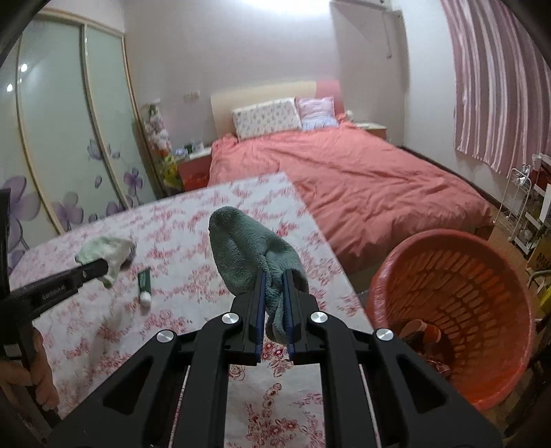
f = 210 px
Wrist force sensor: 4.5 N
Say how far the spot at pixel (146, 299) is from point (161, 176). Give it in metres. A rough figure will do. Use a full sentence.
The distance from the spot at pixel (146, 299) to point (161, 176) is 2.4 m.
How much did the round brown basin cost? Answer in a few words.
Can't tell from the photo.
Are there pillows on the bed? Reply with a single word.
Yes
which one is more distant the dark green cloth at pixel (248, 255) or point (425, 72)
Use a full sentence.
Looking at the dark green cloth at pixel (248, 255) and point (425, 72), the one further back is point (425, 72).
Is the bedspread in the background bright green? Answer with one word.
No
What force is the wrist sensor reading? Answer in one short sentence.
The wrist force sensor reads 4.5 N.
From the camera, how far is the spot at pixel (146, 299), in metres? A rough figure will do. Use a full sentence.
The z-distance from the camera to the spot at pixel (146, 299) is 0.2 m.
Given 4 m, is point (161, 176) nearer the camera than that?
Yes
